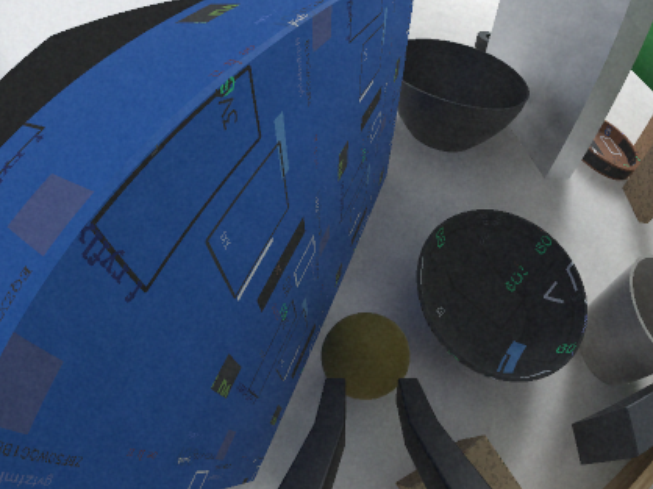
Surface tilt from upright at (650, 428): 90°
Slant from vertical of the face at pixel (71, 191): 90°
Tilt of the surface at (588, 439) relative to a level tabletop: 90°
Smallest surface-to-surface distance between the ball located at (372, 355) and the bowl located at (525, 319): 12 millimetres
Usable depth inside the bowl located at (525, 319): 29 millimetres
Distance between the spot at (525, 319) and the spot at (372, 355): 106 millimetres
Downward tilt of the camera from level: 55°
